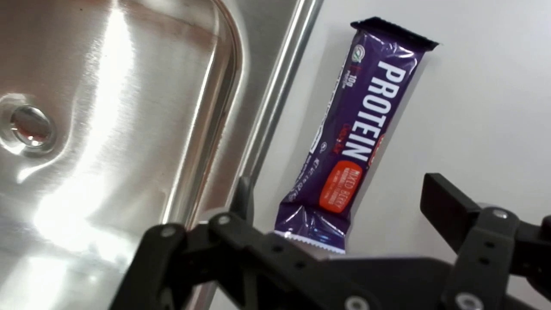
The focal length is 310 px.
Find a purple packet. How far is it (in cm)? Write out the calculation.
Location: (389, 48)
Edge pixels: (302, 241), (397, 26)
Apparent span = √((397 − 302)² + (241 − 26)²) = 235 px
True span ≈ 13.8 cm
Depth = focal length × true span / apparent span = 310 × 13.8 / 235 = 18.2 cm
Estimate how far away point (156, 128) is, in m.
0.315
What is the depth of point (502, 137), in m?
0.198
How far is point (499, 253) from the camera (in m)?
0.086
